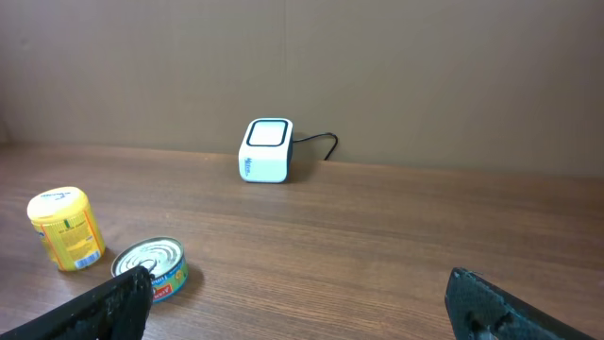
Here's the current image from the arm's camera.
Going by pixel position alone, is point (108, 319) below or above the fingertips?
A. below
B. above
A.
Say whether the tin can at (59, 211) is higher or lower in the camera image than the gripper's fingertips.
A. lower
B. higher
B.
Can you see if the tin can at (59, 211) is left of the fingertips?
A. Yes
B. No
A.
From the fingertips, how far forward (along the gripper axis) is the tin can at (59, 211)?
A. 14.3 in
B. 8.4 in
B.
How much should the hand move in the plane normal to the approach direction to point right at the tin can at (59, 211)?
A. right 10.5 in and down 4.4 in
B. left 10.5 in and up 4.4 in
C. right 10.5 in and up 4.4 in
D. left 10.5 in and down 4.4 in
D.
